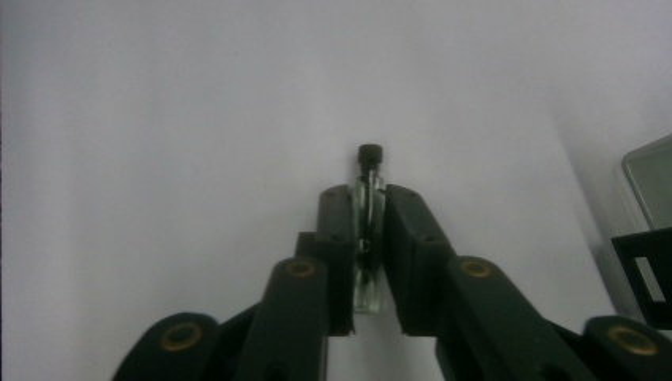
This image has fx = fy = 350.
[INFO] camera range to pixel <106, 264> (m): 0.114
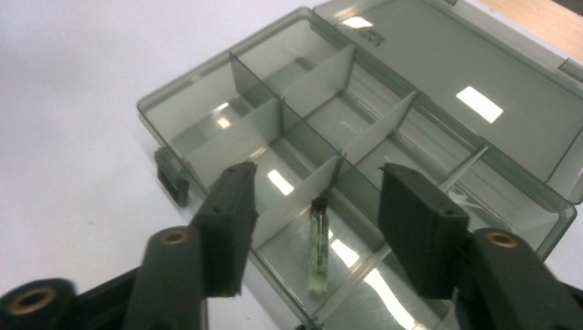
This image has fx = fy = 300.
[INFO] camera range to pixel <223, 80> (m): 0.196
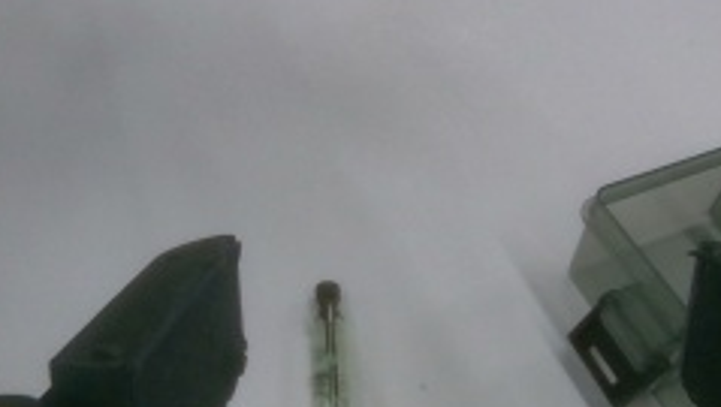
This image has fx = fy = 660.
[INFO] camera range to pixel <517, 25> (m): 0.311
